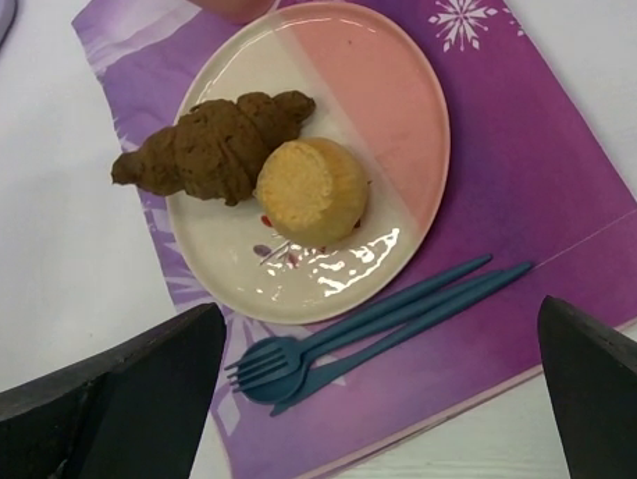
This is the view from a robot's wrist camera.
[request] Of the two upright gridlines in a rule-of-thirds overlay, which one, left or right, is closer to the purple placemat at pixel (537,194)?
[reply] right
[request] Which way should a virtual pan shift the view, right or left, so that the purple placemat at pixel (537,194) drifts toward the edge?
[reply] left
